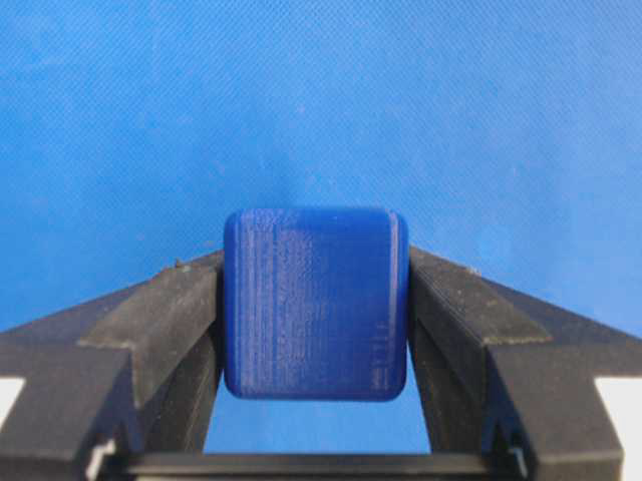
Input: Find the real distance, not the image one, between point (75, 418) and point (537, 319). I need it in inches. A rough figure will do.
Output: about 3 inches
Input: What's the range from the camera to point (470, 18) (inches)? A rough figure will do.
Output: about 8 inches
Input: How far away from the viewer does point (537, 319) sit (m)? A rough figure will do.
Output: about 0.10 meters
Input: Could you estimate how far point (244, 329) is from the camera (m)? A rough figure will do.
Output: about 0.13 meters
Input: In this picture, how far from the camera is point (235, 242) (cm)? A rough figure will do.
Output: about 13 centimeters
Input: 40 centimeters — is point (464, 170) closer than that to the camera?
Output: yes
